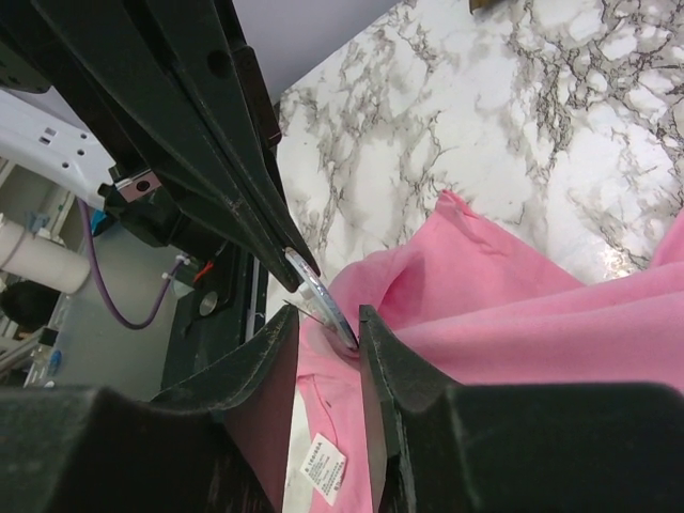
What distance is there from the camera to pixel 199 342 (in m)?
0.46

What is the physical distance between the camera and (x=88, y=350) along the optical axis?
647 millimetres

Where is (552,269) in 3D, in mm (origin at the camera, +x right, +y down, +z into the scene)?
(127, 7, 257)

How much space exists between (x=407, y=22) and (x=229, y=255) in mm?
355

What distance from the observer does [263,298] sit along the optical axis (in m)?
0.44

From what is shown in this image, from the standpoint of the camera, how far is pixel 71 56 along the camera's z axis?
13.8cm

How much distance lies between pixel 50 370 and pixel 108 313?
163 millimetres

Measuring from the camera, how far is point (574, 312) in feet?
0.79

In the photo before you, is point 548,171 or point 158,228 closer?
point 548,171

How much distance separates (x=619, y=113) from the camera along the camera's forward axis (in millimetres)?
281

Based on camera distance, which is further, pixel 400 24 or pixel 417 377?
pixel 400 24

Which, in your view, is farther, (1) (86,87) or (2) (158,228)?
(2) (158,228)

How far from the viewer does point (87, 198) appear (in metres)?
0.41

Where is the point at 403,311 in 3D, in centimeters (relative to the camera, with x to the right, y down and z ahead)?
(4.4, 4.0, 31.8)

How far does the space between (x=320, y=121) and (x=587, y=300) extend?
0.39 meters

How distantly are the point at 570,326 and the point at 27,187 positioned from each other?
2652mm

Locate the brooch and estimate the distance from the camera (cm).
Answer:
[319,292], 14.1 cm

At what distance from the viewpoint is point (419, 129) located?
401 mm
